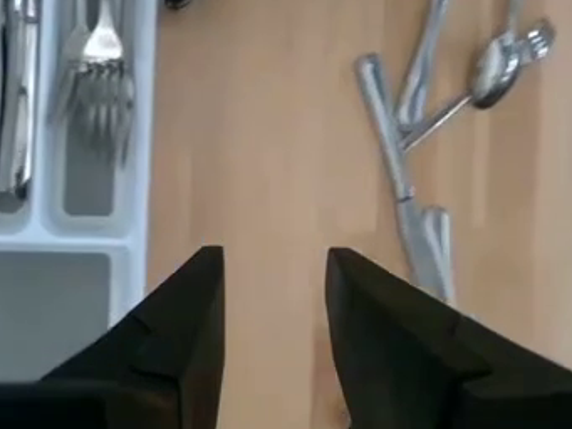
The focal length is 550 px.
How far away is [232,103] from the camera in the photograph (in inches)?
14.82

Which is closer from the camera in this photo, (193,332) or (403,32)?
(193,332)

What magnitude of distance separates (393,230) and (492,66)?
14.9 centimetres

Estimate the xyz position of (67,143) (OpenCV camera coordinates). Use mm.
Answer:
(-138, -45, 334)

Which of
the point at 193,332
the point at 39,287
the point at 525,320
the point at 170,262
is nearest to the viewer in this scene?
the point at 193,332

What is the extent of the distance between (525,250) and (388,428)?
42.1 cm

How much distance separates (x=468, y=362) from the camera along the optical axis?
0.07 m

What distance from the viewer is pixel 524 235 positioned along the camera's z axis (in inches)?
18.25

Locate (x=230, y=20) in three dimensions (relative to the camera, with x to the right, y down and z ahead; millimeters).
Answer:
(-39, -134, 373)

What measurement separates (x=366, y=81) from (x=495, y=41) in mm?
114

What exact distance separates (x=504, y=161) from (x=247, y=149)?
21.1cm

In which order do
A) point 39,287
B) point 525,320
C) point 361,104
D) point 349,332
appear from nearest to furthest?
point 349,332 → point 39,287 → point 361,104 → point 525,320

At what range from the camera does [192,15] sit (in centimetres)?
36.3

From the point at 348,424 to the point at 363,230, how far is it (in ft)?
0.47

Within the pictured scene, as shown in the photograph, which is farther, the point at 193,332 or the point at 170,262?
the point at 170,262

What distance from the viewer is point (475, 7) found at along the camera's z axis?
43.7cm

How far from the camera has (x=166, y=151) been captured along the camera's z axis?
1.191 feet

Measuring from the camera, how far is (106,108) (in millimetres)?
331

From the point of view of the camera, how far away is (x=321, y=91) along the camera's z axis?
398 millimetres

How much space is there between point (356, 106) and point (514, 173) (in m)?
0.15

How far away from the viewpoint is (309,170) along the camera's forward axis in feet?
1.31

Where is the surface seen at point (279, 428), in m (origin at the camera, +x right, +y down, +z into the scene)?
(-0.006, 0.152, 0.402)

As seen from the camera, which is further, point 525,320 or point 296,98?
point 525,320
